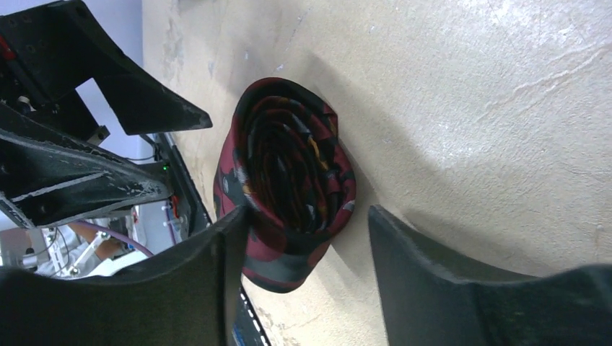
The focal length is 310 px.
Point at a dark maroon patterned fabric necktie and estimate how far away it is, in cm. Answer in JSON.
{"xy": [286, 174], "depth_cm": 17.7}
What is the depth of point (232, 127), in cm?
15.6
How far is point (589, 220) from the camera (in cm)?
9.6
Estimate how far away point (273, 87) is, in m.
0.174
